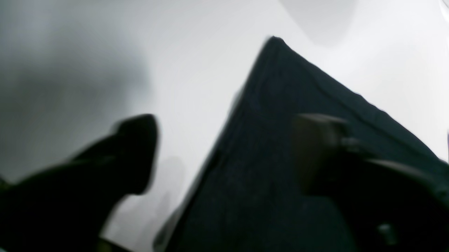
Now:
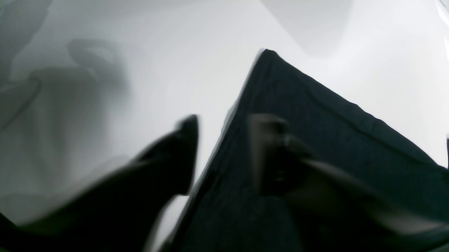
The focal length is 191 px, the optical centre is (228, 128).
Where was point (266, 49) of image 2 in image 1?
[272, 36]
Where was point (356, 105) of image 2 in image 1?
[360, 95]
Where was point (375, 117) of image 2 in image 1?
[378, 108]
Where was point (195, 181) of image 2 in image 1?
[202, 159]
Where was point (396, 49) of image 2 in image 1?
[400, 43]
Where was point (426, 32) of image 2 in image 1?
[430, 28]
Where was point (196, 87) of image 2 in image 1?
[204, 70]
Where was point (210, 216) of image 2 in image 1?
[216, 193]
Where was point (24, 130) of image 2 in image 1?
[37, 103]
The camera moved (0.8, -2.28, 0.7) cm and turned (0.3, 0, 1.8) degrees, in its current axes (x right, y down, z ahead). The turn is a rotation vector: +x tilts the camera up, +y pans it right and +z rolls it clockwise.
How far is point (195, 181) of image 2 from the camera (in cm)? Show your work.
In image 1: (202, 159)
Lens distortion: small
Without the rotation = (202, 159) rotated by (-0.3, 0, -1.8) degrees = (203, 161)
Parallax in y = 161 − 181 = -20 px
Pixels from centre = 161 − 128 = 33 px
Depth = (focal length × move down − pixels from centre × move ahead) ÷ parallax = (191 × (-2.28) − 33 × 0.7) ÷ (-20) = (-435.48 − 23.1) ÷ (-20) = -458.58 ÷ (-20) = 22.9 cm
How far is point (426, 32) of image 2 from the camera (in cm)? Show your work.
In image 1: (430, 28)
Lens distortion: too large to triangulate
Depth by eye ≈ 40.4 cm
